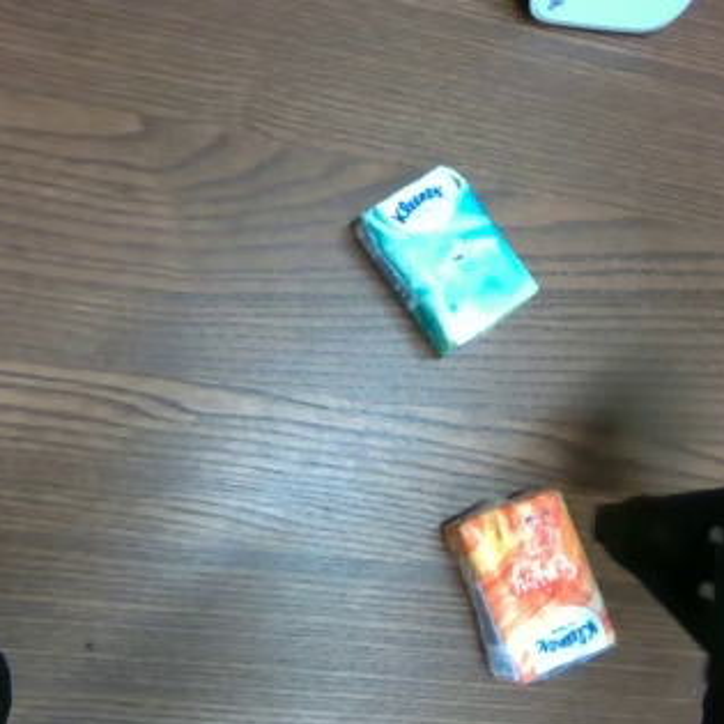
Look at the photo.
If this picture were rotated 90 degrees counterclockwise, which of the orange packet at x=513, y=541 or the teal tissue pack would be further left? the teal tissue pack
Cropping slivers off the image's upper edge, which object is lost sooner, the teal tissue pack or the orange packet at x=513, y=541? the teal tissue pack
